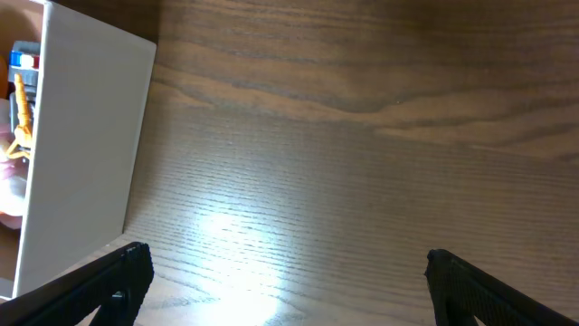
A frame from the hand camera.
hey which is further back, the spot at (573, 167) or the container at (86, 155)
the spot at (573, 167)
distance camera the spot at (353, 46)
approximately 23.8 cm
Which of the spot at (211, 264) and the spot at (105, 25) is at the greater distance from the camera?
the spot at (211, 264)
